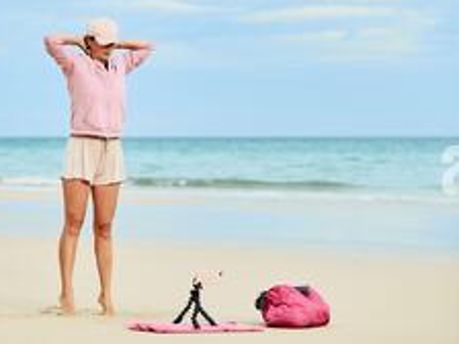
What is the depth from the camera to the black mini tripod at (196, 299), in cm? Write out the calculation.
Opposite edges: (195, 276), (195, 329)
Actual size across the line of sight: about 25.0 cm
Apparent size = 329 - 276 = 53 px
Focal length: about 1890 px
Distance = focal length * actual size / apparent size = 1890 * 25.0 / 53 = 891.5 cm
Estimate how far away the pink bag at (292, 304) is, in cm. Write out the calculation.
Opposite edges: (254, 304), (329, 308)
Actual size across the line of sight: about 36.2 cm
Apparent size = sqrt((329 - 254)^2 + (308 - 304)^2) = 75 px
Distance = focal length * actual size / apparent size = 1890 * 36.2 / 75 = 912.2 cm
